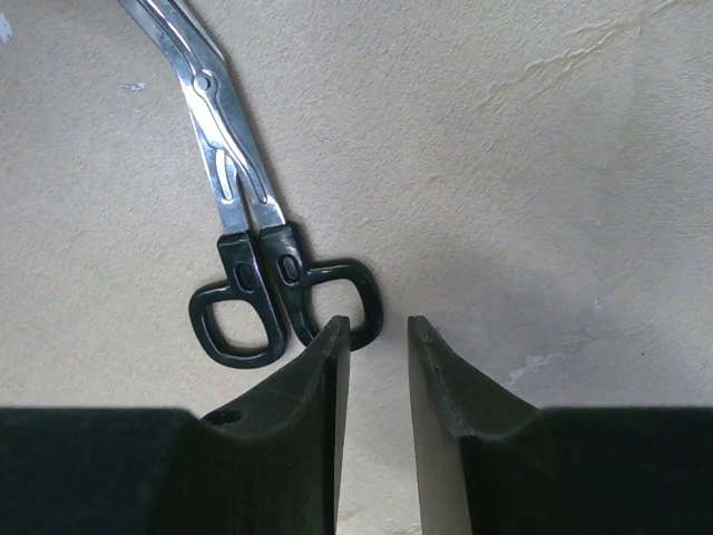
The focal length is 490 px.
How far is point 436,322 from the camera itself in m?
0.160

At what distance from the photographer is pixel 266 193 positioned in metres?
0.148

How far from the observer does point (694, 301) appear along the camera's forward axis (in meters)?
0.148

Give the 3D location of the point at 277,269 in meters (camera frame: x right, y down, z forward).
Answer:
(-0.025, 0.001, 0.155)

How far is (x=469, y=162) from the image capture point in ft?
0.456

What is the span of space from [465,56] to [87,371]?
168 mm

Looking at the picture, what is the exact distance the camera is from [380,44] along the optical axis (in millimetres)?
130

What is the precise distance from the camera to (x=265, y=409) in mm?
77

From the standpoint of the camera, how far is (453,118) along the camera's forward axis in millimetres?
135

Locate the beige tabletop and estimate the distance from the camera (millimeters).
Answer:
[626, 167], 135 millimeters

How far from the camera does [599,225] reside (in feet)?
0.467

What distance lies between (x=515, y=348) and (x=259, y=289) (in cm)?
8.8

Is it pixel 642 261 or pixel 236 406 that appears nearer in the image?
pixel 236 406

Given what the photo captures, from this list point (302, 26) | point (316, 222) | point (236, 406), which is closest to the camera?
point (236, 406)

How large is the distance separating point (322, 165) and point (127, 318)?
8.8 cm

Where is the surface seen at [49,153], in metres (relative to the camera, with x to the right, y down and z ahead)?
(-0.092, -0.034, 0.150)

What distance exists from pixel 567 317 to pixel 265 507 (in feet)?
0.413

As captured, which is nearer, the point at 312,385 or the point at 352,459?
the point at 312,385
